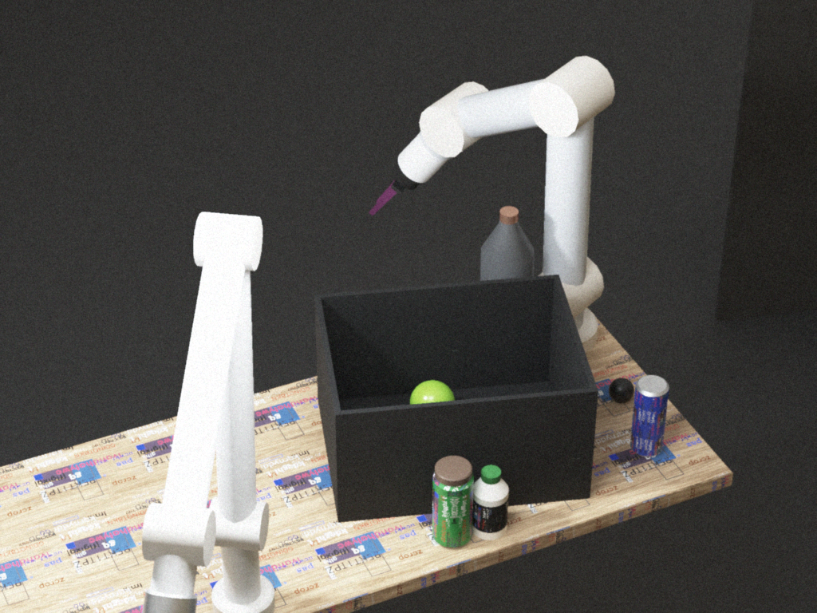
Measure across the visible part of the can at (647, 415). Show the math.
True size ≈ 5.3 cm
Edges: (632, 414), (666, 417)
Apparent size = sqrt((666 - 632)^2 + (417 - 414)^2) = 34 px
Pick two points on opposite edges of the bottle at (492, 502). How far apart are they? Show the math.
True size ≈ 5.2 cm
Edges: (473, 502), (507, 503)
Apparent size = sqrt((507 - 473)^2 + (503 - 502)^2) = 34 px
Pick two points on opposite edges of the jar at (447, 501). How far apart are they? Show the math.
True size ≈ 6.0 cm
Edges: (432, 501), (472, 501)
Apparent size = 472 - 432 = 40 px
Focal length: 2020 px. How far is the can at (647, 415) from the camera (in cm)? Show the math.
Depth = focal length * true size / apparent size = 2020 * 5.3 / 34 = 314.9 cm
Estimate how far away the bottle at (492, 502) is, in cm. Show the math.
Depth = focal length * true size / apparent size = 2020 * 5.2 / 34 = 308.9 cm
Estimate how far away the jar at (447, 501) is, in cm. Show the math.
Depth = focal length * true size / apparent size = 2020 * 6.0 / 40 = 303.0 cm
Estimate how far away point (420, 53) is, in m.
5.776
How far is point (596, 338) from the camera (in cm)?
348.5
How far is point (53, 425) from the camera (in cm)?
448.1
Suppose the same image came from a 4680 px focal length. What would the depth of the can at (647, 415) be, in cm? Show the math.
Depth = focal length * true size / apparent size = 4680 * 5.3 / 34 = 729.5 cm
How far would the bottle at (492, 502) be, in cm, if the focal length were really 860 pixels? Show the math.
Depth = focal length * true size / apparent size = 860 * 5.2 / 34 = 131.5 cm
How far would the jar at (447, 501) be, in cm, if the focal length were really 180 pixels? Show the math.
Depth = focal length * true size / apparent size = 180 * 6.0 / 40 = 27.0 cm
